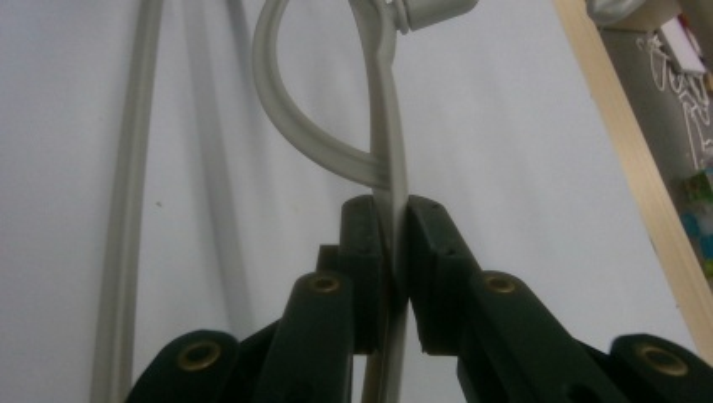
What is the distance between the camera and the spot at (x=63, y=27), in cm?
around 19 centimetres
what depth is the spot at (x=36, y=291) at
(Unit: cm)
around 16 centimetres
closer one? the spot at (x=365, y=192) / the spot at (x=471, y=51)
the spot at (x=365, y=192)
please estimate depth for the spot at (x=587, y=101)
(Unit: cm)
around 34 centimetres
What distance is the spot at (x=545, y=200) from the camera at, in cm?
around 29 centimetres
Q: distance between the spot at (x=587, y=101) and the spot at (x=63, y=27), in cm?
around 40 centimetres
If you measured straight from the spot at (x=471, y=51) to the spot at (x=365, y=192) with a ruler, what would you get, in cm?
around 16 centimetres
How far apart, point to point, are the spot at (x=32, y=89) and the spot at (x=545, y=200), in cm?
around 33 centimetres
